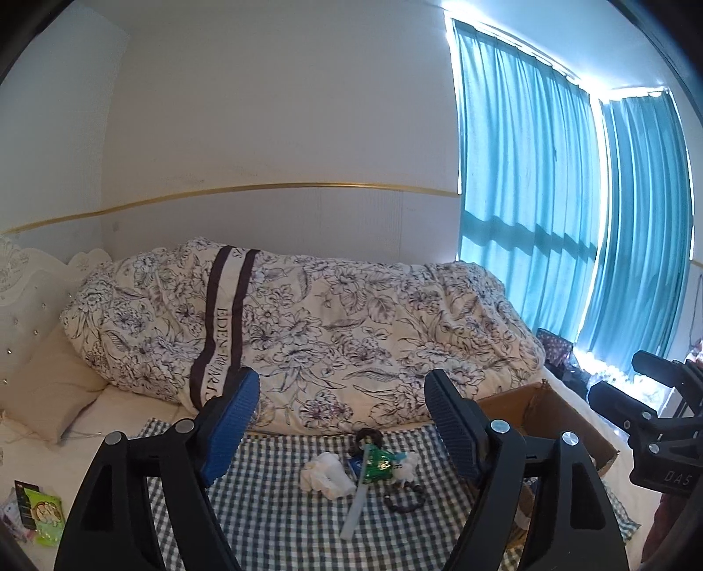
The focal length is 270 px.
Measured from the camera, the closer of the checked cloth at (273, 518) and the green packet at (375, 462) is the checked cloth.
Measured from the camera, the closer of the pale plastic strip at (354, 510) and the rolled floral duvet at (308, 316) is the pale plastic strip.
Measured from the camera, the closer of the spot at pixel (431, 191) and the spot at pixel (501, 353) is the spot at pixel (501, 353).
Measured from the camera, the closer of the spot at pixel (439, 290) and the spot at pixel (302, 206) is the spot at pixel (439, 290).
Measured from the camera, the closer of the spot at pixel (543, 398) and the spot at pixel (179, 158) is the spot at pixel (543, 398).
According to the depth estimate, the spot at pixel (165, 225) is 115.8 centimeters from the camera.
